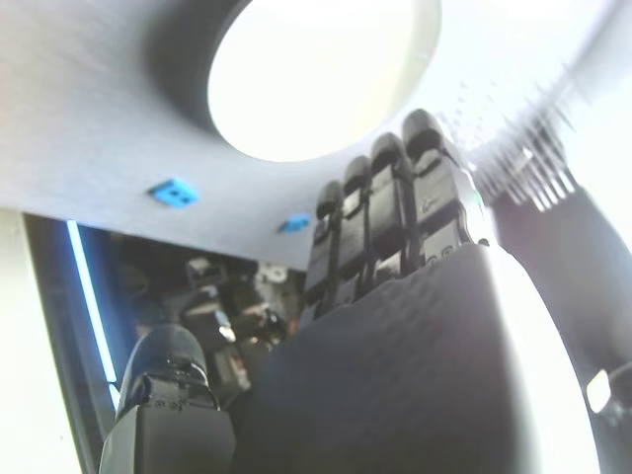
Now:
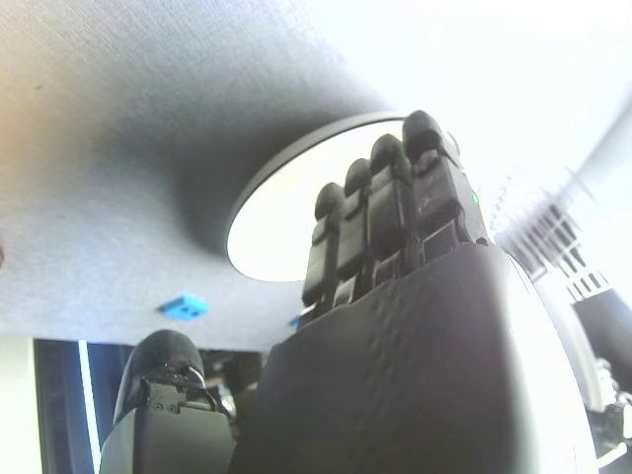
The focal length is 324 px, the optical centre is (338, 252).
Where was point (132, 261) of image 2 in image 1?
[117, 125]
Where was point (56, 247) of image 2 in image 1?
[38, 97]
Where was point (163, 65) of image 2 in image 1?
out of view
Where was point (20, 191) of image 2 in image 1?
out of view
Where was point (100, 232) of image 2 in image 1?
[81, 82]
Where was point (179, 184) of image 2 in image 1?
[157, 26]
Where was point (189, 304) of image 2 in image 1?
[178, 188]
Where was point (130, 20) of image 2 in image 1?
out of view
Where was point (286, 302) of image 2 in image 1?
[276, 202]
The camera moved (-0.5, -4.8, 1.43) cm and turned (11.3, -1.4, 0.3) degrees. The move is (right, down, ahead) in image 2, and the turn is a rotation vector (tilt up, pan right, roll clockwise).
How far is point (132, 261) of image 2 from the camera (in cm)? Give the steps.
In image 1: (117, 125)
Lens distortion: small
With the camera's turn undone = (117, 125) rotated by (-11.3, 1.4, -0.3) degrees = (139, 197)
Shift in y = 197 - 261 = -64 px
Pixels from centre = 197 - 252 = -55 px
Depth = (focal length * move down - pixels from centre * move ahead) / shift = (324 * (-4.8) - (-55) * 1.43) / (-64) = (-1555.2 - (-78.65)) / (-64) = -1476.55 / (-64) = 23.1 cm
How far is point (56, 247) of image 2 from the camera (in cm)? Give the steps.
In image 1: (38, 97)
Lens distortion: small
With the camera's turn undone = (38, 97) rotated by (-11.3, 1.4, -0.3) degrees = (71, 173)
Shift in y = 173 - 247 = -74 px
Pixels from centre = 173 - 252 = -79 px
Depth = (focal length * move down - pixels from centre * move ahead) / shift = (324 * (-4.8) - (-79) * 1.43) / (-74) = (-1555.2 - (-112.97)) / (-74) = -1442.23 / (-74) = 19.5 cm
